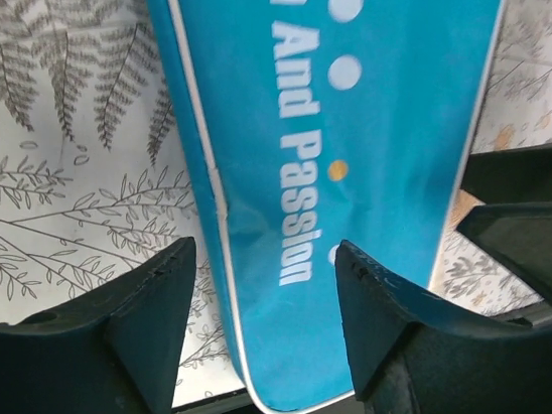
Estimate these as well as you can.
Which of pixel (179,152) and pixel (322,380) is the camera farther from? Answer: pixel (322,380)
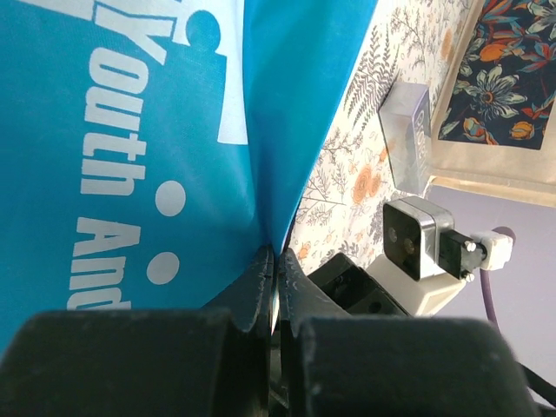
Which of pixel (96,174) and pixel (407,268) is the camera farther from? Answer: pixel (407,268)
